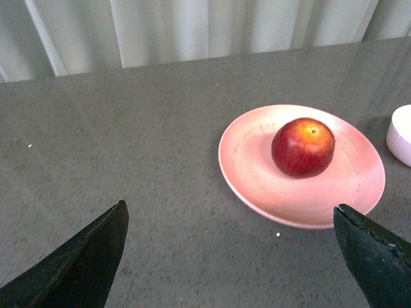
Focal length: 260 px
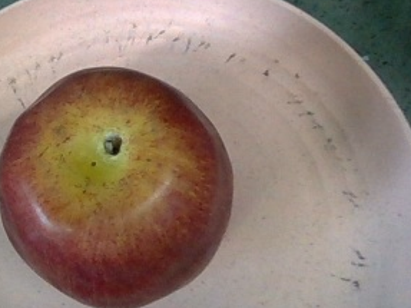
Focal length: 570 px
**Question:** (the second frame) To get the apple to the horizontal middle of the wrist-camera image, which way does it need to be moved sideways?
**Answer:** right

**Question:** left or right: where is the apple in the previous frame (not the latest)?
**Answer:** right

